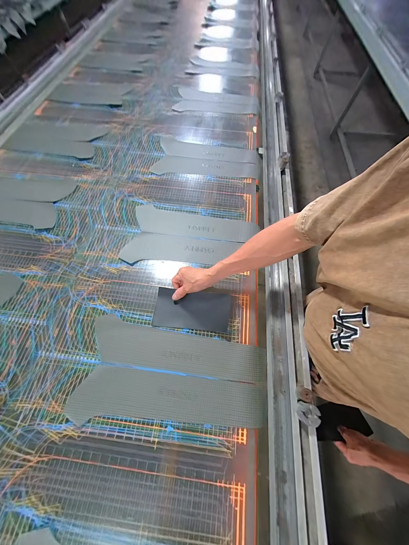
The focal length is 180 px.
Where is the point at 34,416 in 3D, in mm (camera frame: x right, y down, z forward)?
(-363, 308, 390)

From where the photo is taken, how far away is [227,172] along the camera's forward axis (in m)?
0.716

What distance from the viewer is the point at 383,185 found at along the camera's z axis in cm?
19.6

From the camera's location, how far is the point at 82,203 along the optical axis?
640 mm

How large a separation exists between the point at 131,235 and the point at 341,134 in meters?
2.133

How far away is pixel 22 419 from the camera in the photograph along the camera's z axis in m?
0.387

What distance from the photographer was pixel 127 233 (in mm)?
589

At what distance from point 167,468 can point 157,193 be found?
74.9 centimetres

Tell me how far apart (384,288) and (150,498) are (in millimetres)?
526

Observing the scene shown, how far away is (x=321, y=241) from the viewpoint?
0.310 m

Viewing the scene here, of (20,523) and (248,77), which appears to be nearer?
(20,523)

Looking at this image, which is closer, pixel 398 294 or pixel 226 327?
pixel 398 294

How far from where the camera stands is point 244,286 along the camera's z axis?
520 millimetres

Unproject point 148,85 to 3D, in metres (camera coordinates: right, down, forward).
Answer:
(-0.313, -1.044, 1.015)

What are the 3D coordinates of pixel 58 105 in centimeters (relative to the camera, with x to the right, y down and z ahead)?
(-70.4, -80.7, 88.0)

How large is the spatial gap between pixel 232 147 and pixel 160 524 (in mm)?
1105

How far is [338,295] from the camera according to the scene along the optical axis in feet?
0.980

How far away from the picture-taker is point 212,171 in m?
0.724

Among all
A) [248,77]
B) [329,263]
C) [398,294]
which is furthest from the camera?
[248,77]

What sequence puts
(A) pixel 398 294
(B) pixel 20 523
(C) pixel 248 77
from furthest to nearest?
(C) pixel 248 77, (B) pixel 20 523, (A) pixel 398 294

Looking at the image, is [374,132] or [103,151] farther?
[374,132]

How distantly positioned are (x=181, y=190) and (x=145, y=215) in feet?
0.547

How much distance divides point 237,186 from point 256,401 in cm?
66.9
